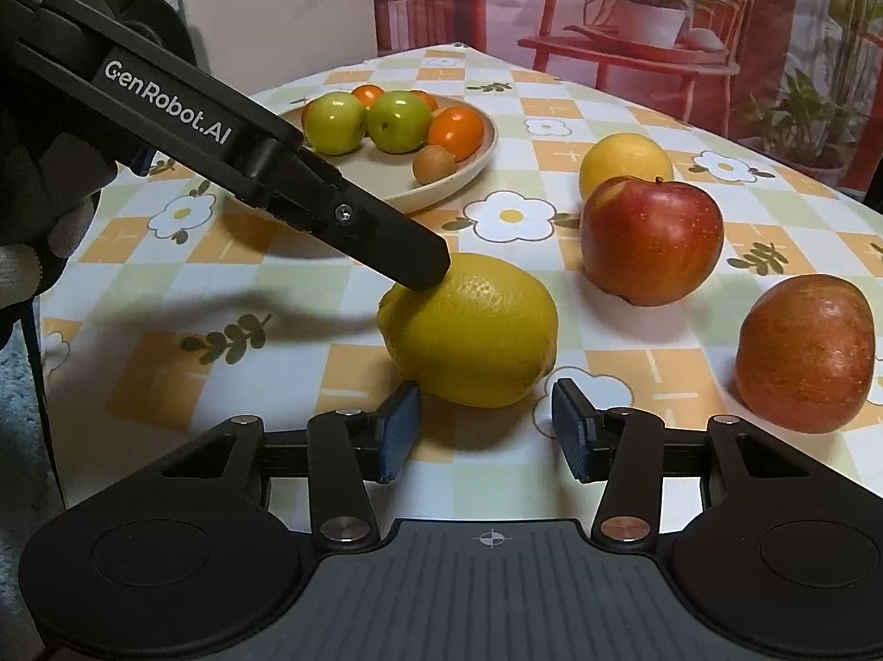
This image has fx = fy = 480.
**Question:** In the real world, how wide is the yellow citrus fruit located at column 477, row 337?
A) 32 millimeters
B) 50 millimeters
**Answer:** B

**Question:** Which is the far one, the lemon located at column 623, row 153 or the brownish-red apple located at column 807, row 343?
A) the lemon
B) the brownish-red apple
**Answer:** A

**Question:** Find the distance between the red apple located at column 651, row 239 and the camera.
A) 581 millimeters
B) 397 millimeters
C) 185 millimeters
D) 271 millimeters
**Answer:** C

